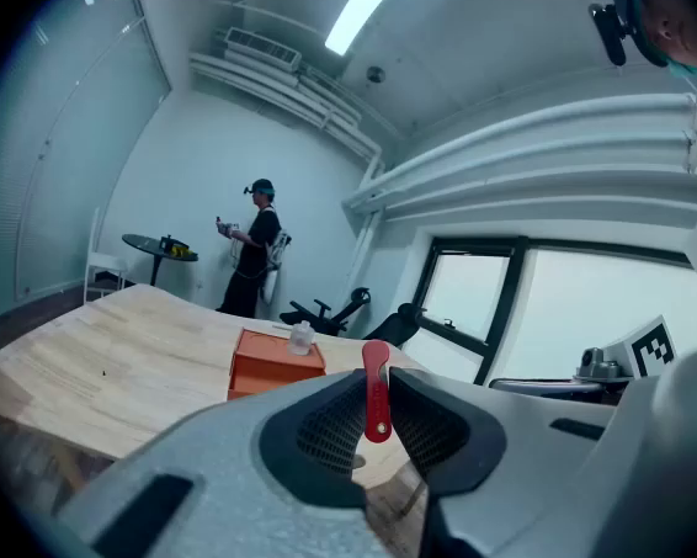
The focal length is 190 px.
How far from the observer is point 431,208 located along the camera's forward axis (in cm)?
167.8

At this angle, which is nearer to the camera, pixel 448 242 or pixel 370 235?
pixel 448 242

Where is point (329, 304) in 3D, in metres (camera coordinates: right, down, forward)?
(-0.268, 0.361, 2.593)

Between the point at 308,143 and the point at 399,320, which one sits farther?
the point at 308,143

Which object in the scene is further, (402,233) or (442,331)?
(402,233)

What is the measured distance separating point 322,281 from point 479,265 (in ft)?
6.166

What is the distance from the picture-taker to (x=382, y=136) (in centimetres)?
231.8

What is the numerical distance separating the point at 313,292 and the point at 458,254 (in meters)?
1.808

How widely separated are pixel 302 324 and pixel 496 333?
127.4cm

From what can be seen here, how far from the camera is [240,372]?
1.347 ft

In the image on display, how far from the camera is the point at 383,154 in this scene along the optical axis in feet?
7.728

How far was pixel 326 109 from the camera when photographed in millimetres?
1743

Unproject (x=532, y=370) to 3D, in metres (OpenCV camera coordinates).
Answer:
(1.154, 0.598, 0.784)

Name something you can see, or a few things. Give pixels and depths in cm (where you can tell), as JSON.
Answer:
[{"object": "small round table", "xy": [154, 249]}, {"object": "box", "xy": [275, 363], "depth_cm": 43.9}, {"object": "person", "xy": [256, 262], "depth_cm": 173.8}]

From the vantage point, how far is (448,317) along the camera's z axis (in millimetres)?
1498

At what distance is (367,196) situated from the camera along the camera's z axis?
204.6 cm

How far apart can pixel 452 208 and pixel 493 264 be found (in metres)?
0.601

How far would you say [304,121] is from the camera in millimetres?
2099
